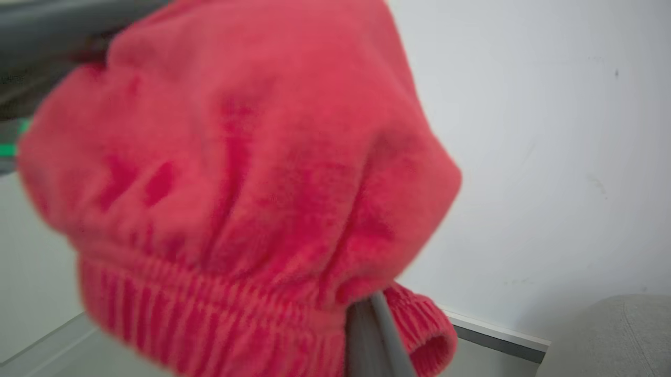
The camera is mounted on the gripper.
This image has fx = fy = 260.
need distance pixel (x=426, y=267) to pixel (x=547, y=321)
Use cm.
About 26.6 cm.
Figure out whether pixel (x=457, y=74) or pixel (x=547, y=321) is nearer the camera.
Pixel (x=457, y=74).
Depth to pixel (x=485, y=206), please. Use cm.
About 48.3 cm.
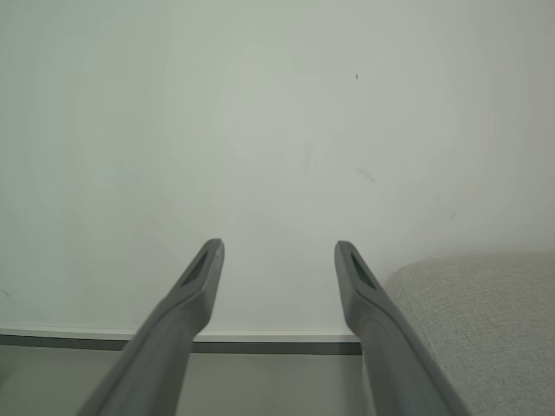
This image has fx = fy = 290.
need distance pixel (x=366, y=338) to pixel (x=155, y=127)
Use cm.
About 53.7 cm.
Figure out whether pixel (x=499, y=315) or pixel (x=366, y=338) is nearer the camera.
Pixel (x=366, y=338).
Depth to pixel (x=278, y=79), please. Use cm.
About 47.1 cm.
